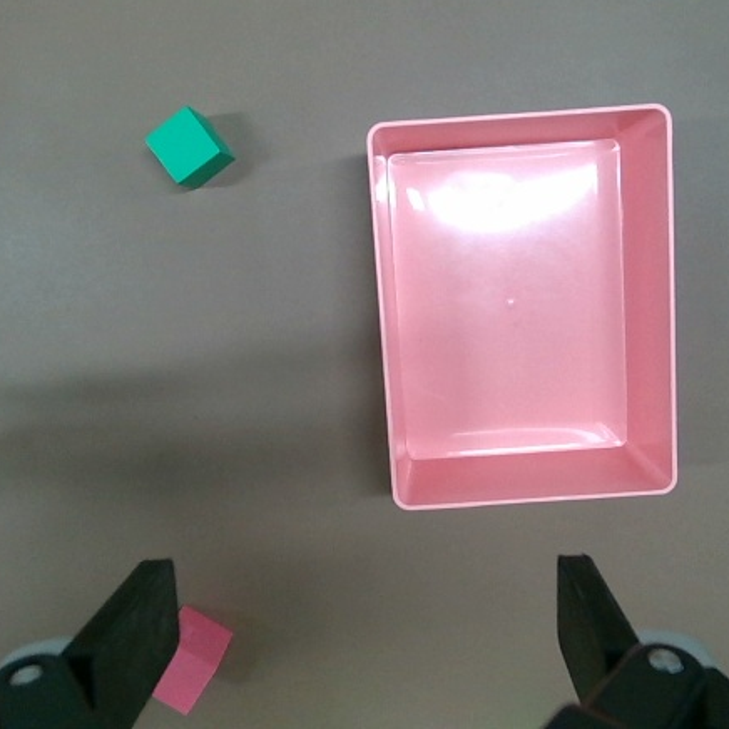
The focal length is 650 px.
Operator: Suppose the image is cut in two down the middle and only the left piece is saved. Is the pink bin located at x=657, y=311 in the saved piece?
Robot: no
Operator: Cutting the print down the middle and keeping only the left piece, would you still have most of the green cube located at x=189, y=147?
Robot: yes
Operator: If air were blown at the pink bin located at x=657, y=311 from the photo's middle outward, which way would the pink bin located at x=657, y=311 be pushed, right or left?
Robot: right
